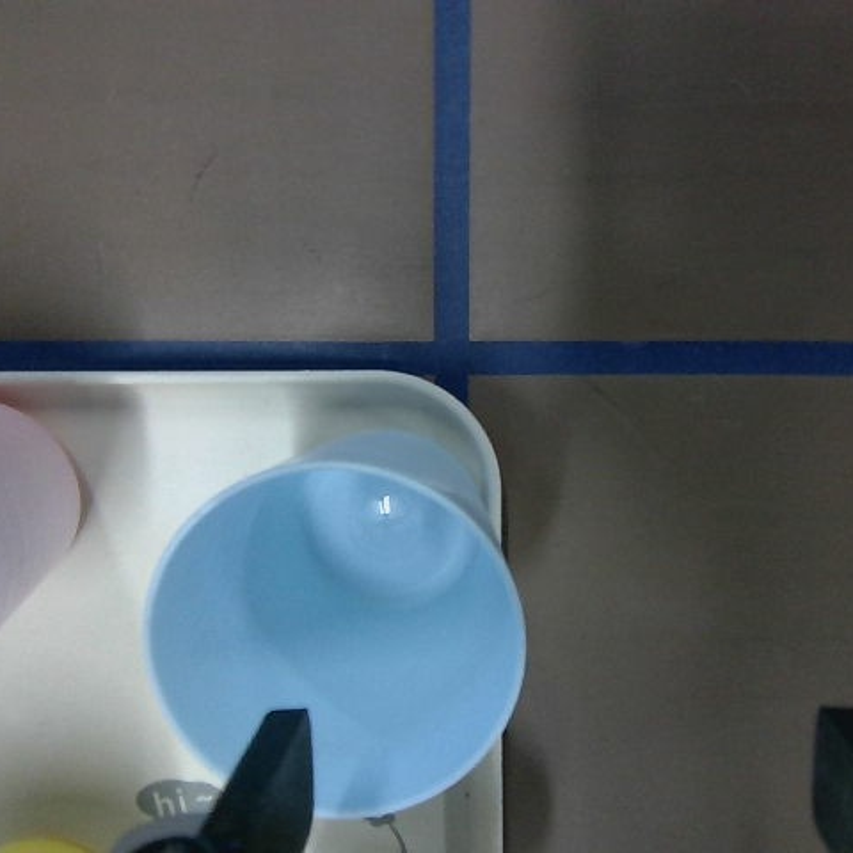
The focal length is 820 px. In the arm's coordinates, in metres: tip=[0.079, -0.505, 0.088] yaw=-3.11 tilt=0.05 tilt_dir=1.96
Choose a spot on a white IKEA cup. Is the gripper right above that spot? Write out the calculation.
White IKEA cup: at (7, 493)
Where the gripper would land: (544, 567)
Gap right in the picture ≈ -0.134 m
Gap up in the picture ≈ 0.038 m
Picture right, in the arm's axes = (cos(yaw), sin(yaw)) = (cos(-3.11), sin(-3.11)) = (-1.000, -0.032)
Picture up, in the arm's axes = (-sin(yaw), cos(yaw)) = (0.032, -1.000)
Move = gap right × picture right + gap up × picture up = -0.134 × (-1.000, -0.032) + 0.038 × (0.032, -1.000) = (0.135, -0.034) m
Goal = tip + move = (0.079, -0.505) + (0.135, -0.034) = (0.214, -0.539) m
Length of the move = √(0.135² + (-0.034)²) = 0.139 m
Lined up (within 0.02 m)? 0.139 ≥ 0.02, so no
